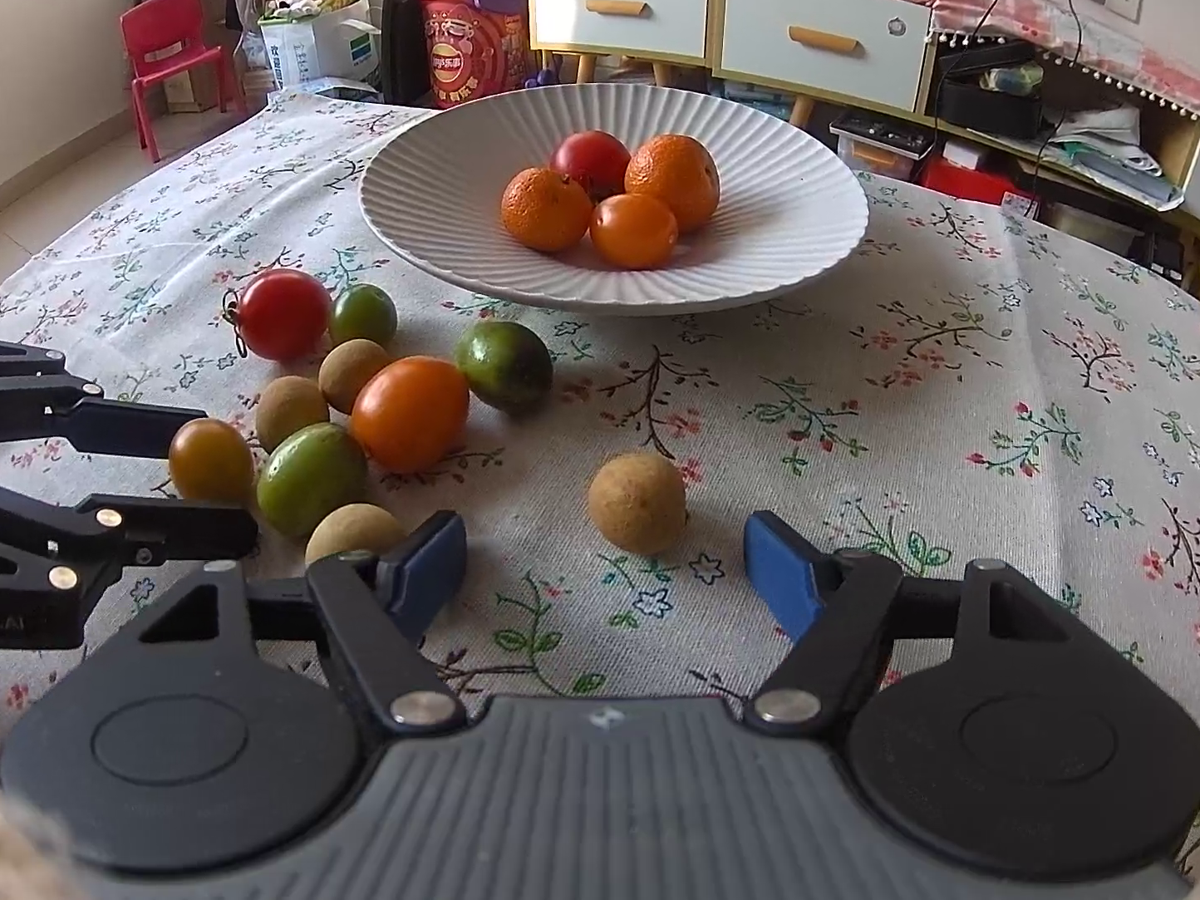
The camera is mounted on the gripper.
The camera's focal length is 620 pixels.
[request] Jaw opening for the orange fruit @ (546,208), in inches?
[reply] 1.4 inches
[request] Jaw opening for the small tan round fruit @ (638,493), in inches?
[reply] 0.9 inches
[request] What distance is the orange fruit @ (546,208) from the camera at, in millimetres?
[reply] 233 millimetres
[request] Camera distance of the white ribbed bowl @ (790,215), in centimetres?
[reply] 24.5 centimetres
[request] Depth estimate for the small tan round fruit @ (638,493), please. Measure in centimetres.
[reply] 14.6 centimetres
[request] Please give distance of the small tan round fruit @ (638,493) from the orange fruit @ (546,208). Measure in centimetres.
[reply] 13.2 centimetres
